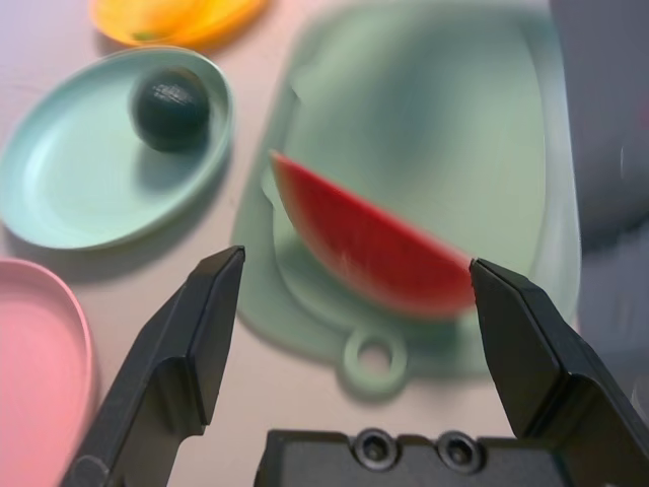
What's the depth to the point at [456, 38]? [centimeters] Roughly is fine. 32 centimeters or so.
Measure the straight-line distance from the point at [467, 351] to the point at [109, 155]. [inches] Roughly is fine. ~12 inches
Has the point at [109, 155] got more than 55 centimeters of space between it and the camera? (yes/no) No
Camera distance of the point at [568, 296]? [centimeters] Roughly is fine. About 22 centimeters from the camera.
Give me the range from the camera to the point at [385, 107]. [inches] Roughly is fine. It's roughly 12 inches from the lens.
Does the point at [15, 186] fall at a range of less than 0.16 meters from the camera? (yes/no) No
